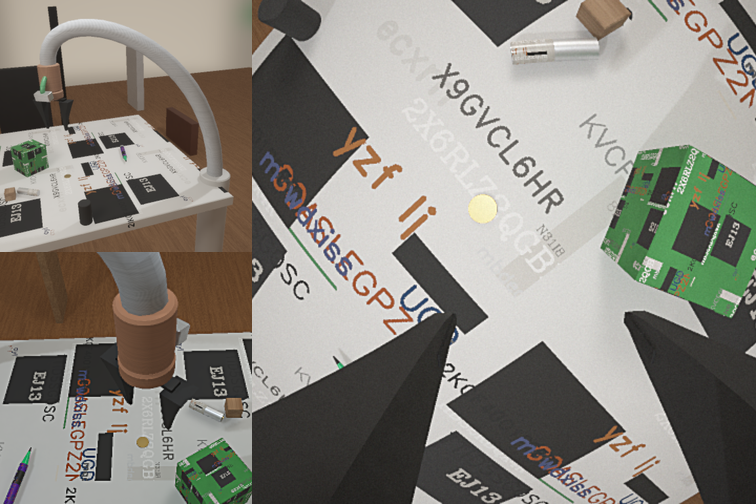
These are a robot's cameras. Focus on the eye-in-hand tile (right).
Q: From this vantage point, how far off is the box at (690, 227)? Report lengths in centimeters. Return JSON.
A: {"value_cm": 17.1}
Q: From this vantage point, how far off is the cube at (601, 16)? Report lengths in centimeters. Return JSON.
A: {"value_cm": 19.6}
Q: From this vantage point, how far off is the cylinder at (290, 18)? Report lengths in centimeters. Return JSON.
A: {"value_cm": 18.5}
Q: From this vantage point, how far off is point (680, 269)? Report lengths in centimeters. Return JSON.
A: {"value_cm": 17.7}
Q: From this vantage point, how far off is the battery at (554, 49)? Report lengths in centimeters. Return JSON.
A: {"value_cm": 21.3}
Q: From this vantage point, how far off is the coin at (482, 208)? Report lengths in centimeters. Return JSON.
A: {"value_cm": 25.7}
